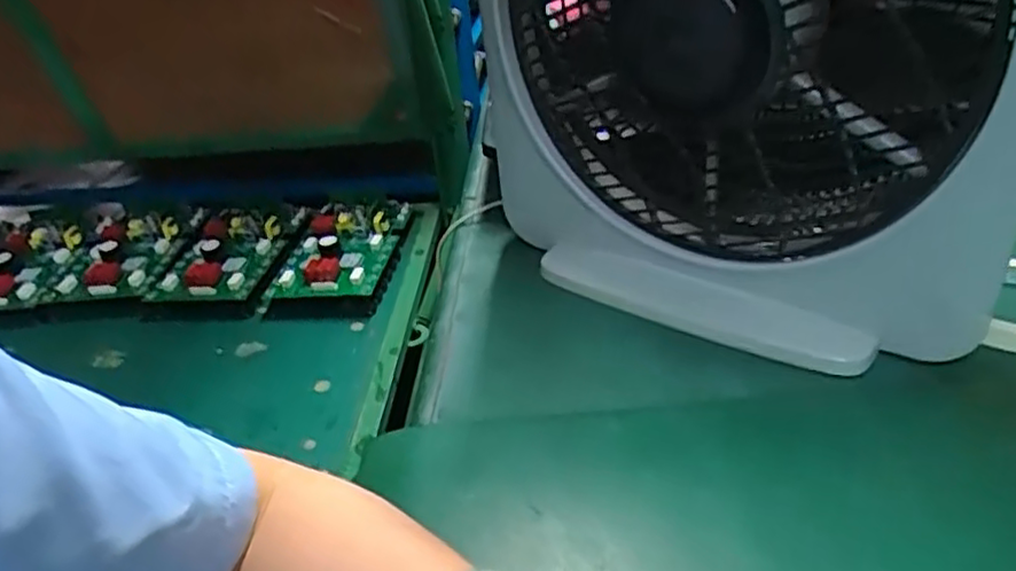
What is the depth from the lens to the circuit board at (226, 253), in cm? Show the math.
Edges: (142, 299), (310, 210)
True size across the view ~ 23.1 cm
Size in pixels = sqrt((310 - 142)**2 + (299 - 210)**2) = 190 px
Focal length ~ 740 px
Distance from the camera = focal length * true size / size in pixels = 740 * 23.1 / 190 = 90.0 cm
